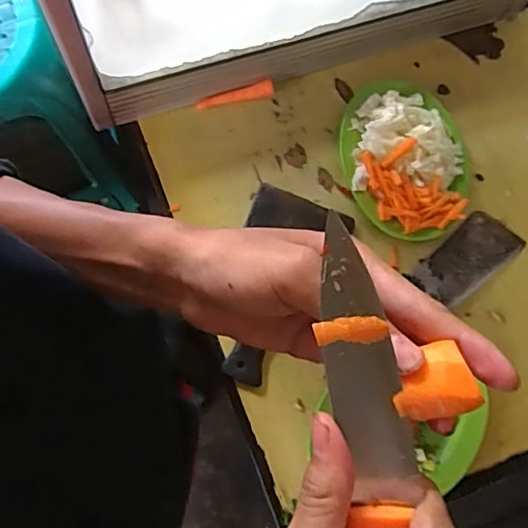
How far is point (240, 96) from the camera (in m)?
0.781
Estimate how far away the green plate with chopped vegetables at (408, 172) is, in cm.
77.4
